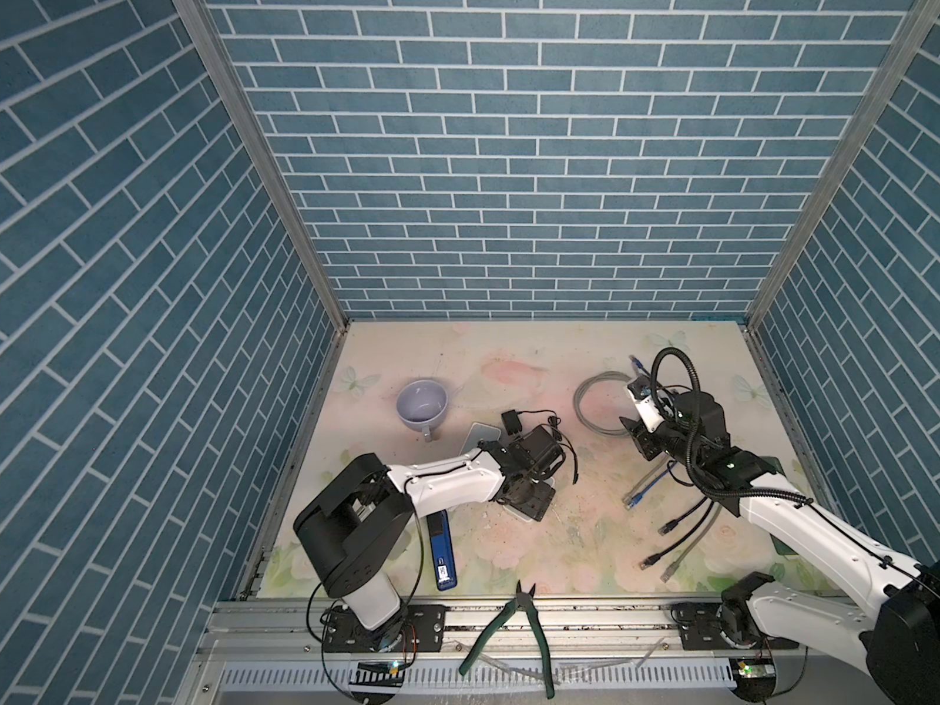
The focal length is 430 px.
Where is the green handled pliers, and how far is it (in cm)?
(522, 598), 78.0 cm
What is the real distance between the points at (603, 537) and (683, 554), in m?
0.155
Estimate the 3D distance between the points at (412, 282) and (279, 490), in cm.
59.6
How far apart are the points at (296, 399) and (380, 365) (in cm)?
21.1
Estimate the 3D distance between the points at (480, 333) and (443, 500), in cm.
72.0
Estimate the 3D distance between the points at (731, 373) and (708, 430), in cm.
57.8
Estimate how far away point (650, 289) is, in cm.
119.7
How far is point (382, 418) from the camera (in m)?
1.040
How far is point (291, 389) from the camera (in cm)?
103.7
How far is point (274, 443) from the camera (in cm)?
96.0
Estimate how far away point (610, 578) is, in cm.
81.0
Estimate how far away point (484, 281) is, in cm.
118.1
